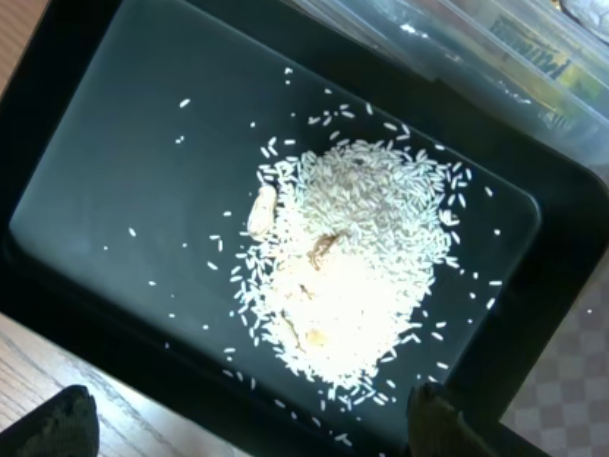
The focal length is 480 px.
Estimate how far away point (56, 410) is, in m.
0.082
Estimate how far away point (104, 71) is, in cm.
25.1
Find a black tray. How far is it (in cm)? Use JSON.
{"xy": [37, 249], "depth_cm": 25.9}
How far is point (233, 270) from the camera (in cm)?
25.4
